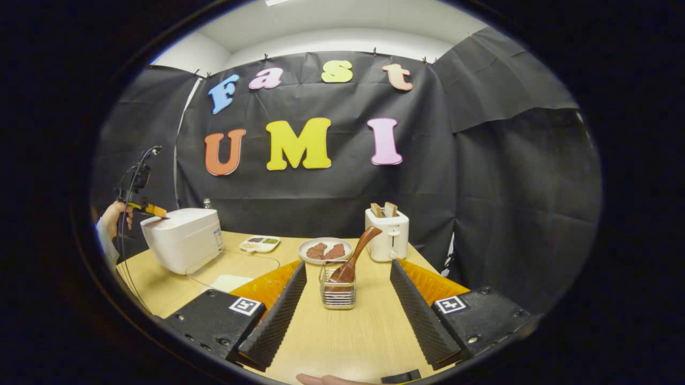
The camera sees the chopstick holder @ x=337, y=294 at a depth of thirty centimetres.
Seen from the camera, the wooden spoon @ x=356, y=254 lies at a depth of thirty-five centimetres.
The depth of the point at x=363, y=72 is eighty-five centimetres.
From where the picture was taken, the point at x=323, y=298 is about thirty-one centimetres away.
